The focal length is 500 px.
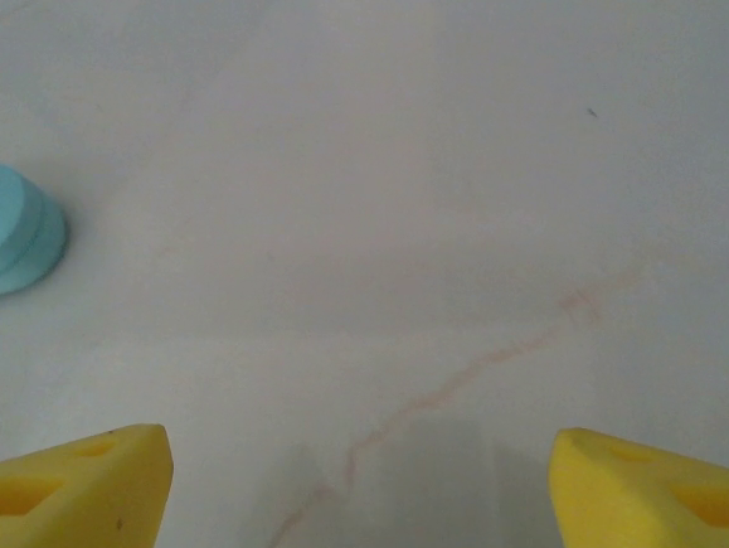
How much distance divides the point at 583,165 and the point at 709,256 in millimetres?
44

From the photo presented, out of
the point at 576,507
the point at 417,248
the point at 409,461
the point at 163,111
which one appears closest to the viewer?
the point at 576,507

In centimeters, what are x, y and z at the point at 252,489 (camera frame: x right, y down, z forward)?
(-3.1, 5.9, 13.5)

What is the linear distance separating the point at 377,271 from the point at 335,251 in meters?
0.015

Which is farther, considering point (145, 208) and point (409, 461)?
point (145, 208)

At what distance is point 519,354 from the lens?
139 millimetres

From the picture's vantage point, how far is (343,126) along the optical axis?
173mm

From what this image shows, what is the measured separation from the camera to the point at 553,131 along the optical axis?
0.163 meters

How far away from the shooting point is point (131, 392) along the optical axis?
5.84 inches

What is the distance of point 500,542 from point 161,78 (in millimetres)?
195

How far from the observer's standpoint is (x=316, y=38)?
0.189 meters

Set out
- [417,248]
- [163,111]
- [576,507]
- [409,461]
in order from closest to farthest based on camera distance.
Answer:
[576,507] → [409,461] → [417,248] → [163,111]

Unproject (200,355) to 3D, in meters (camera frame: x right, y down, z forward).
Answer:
(-0.050, 0.025, 0.150)

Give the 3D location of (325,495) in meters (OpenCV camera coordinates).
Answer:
(-0.011, 0.060, 0.132)

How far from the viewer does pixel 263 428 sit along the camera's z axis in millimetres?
140

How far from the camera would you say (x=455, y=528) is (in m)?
0.126

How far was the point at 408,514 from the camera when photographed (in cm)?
12.8

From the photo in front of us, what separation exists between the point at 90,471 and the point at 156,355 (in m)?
0.085

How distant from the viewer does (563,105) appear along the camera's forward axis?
6.52 inches

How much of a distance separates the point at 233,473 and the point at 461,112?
0.135 metres

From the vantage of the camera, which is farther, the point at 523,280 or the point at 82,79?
the point at 82,79

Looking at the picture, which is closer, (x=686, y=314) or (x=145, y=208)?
(x=686, y=314)

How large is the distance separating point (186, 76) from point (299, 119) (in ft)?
0.172
